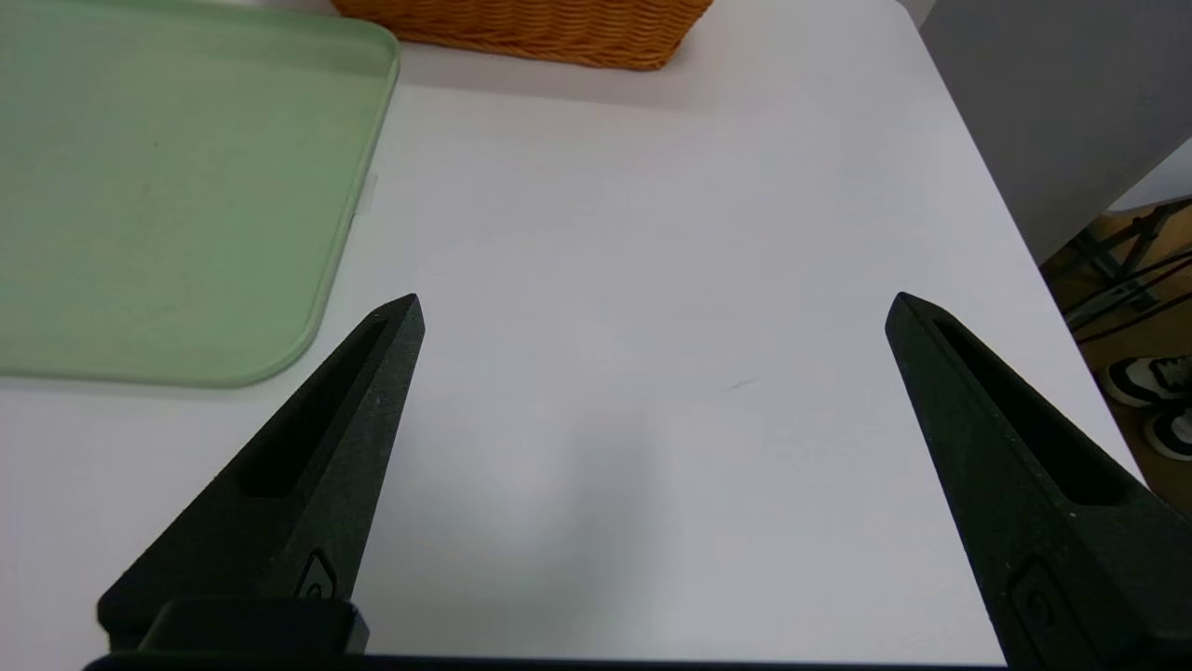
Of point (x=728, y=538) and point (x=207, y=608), point (x=207, y=608) is higher.
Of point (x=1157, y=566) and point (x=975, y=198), point (x=975, y=198) is lower.
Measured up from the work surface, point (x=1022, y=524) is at 175 millimeters.
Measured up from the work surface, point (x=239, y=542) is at 174 millimeters.
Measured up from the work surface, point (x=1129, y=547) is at 185 millimeters.
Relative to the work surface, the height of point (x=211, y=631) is 181 millimeters.
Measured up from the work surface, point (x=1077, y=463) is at 178 millimeters.
